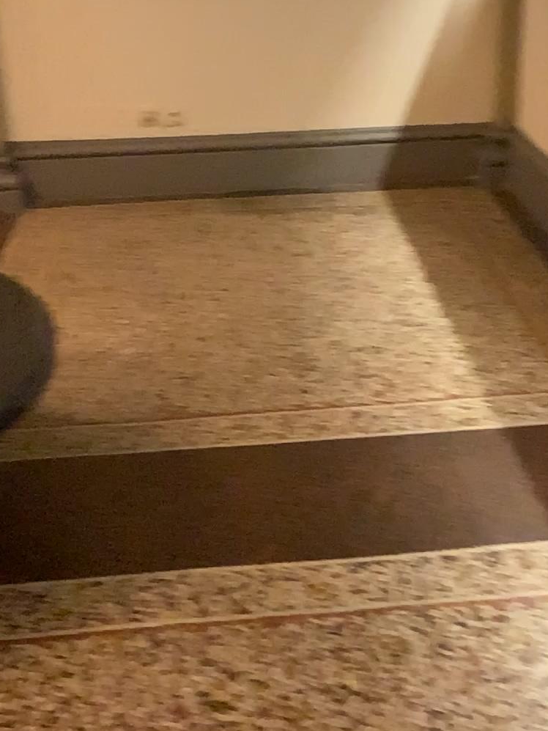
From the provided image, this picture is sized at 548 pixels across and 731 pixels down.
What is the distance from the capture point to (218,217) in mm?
4684

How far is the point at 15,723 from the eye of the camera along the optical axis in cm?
208

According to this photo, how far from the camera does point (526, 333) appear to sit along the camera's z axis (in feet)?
11.6

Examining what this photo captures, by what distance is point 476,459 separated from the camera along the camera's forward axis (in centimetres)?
284

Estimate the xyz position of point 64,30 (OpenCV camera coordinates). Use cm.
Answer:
(-85, -136, 477)

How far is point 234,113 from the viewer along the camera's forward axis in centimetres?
494

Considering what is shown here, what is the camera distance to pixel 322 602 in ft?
7.74

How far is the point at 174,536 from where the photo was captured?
260 cm

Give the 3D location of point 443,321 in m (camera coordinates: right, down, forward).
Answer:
(0.53, -0.14, 3.63)

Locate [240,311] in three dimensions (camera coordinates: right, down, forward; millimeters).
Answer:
(-108, -176, 3772)

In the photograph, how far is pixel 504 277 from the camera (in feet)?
13.0

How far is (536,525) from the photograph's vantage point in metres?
2.56

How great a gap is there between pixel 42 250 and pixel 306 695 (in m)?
2.73
